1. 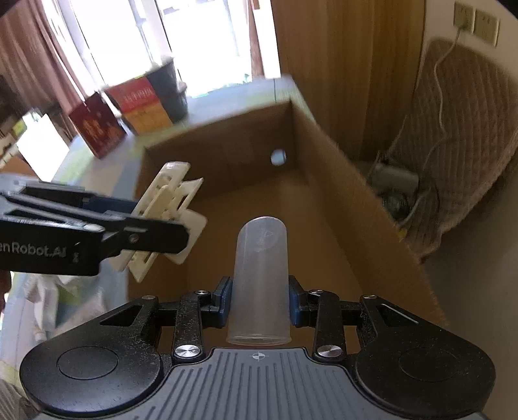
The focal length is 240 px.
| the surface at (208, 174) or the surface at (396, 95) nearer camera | the surface at (208, 174) |
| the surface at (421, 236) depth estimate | 62.1 centimeters |
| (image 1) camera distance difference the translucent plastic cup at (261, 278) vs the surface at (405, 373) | 7.4 centimeters |
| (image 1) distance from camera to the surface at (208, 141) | 31.5 centimeters |
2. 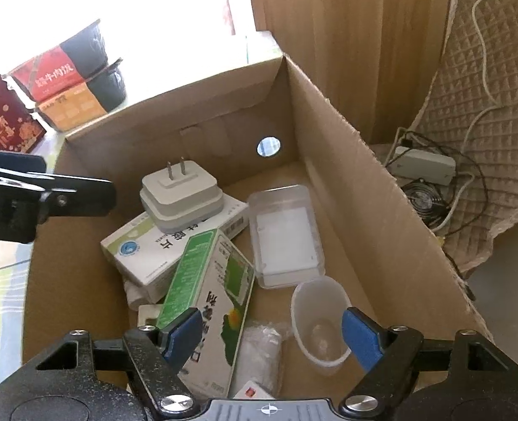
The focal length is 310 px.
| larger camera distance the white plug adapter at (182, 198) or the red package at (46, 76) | the red package |
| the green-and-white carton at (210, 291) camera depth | 20.7 centimeters |
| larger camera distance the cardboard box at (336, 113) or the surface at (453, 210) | the surface at (453, 210) |
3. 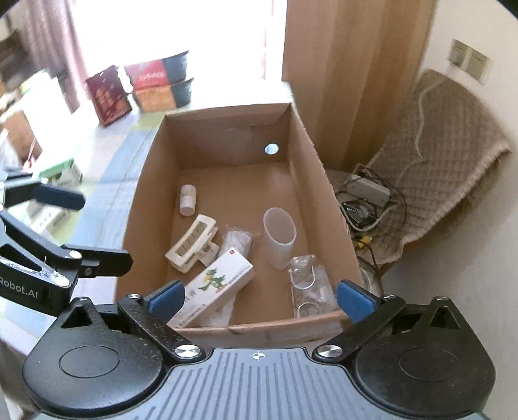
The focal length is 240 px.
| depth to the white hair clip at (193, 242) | 34.4 centimeters |
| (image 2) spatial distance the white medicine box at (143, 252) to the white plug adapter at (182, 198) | 5.5 centimeters |
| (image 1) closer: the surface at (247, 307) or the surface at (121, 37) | the surface at (247, 307) |
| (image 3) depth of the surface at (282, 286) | 31.7 centimeters |
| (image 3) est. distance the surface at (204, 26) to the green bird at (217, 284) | 176.2 centimeters |
